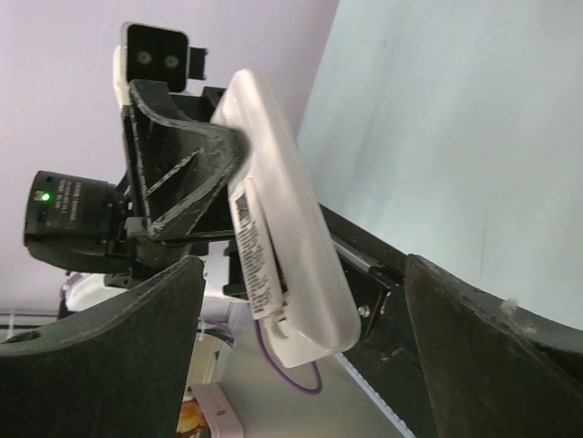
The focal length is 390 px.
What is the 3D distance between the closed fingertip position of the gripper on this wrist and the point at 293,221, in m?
0.017

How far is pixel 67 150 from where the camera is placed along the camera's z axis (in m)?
0.616

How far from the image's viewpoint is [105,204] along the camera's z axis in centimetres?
28.1

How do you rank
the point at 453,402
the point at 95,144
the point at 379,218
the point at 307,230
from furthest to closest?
the point at 95,144, the point at 379,218, the point at 307,230, the point at 453,402

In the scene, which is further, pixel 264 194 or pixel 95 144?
pixel 95 144

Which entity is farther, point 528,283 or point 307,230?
point 528,283

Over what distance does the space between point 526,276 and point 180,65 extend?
312mm

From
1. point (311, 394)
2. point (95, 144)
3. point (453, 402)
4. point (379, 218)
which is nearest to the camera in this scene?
point (453, 402)

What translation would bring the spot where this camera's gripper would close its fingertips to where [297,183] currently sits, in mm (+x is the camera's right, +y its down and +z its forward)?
(-2, -32, 6)

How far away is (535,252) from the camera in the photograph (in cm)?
30.7

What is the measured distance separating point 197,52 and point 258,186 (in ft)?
0.552

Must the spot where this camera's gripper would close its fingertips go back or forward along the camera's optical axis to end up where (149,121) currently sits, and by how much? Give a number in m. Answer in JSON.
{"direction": "forward", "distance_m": 0.084}

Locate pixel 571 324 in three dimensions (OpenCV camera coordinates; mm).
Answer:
(205, 77, 276)

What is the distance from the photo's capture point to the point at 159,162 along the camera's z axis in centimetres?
22.5

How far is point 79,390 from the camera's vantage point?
6.8cm

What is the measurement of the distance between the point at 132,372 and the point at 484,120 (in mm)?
380

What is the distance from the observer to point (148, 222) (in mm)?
212

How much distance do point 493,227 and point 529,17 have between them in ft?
0.635

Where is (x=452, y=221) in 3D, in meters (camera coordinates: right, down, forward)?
(0.160, 0.002, 0.384)

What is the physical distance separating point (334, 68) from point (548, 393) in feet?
2.085

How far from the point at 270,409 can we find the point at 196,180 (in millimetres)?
546

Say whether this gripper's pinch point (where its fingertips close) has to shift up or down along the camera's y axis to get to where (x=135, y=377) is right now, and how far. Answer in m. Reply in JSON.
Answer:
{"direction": "down", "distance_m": 0.018}

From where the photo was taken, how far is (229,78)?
2.236 ft

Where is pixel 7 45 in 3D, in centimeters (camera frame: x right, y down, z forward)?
(-39.0, -23.9, 54.8)

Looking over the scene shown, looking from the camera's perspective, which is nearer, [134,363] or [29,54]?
[134,363]

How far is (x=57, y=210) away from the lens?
10.42 inches

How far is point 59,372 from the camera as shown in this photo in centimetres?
6.2
